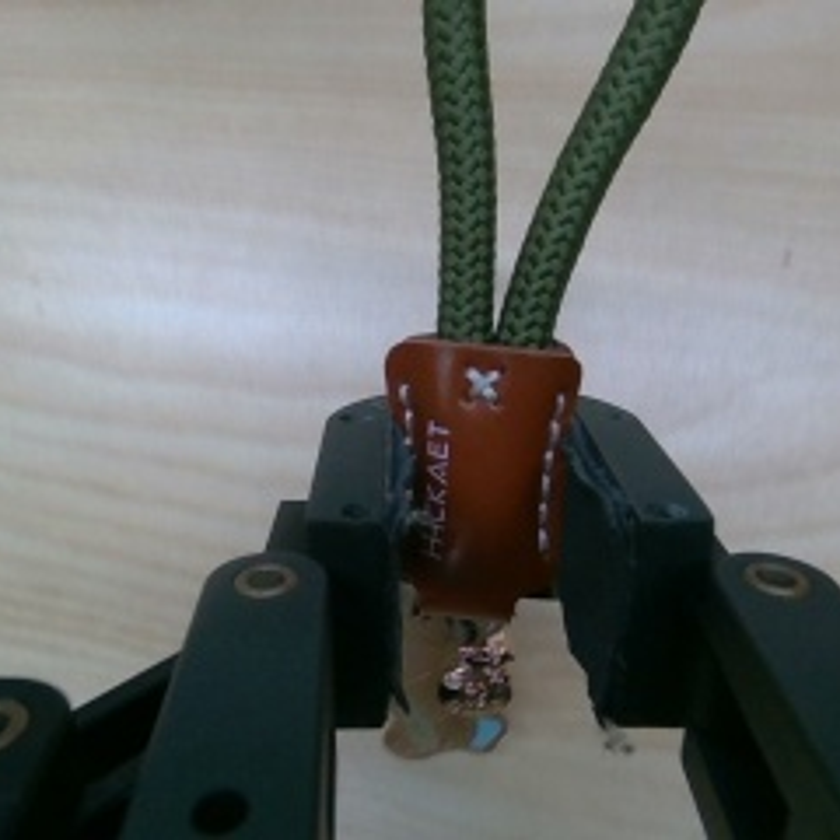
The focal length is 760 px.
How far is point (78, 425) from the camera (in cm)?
18.0
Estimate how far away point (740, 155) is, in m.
0.176
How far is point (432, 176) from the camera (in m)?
0.181
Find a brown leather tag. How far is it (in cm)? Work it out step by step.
Position in the image: (481, 397)
Edges: (470, 612), (484, 343)
Span in pixels = sqrt((484 - 470)**2 + (612 - 343)**2) = 269 px
True span ~ 3.4 cm
Distance from the camera = focal length * true span / span in pixels = 760 * 3.4 / 269 = 9.6 cm
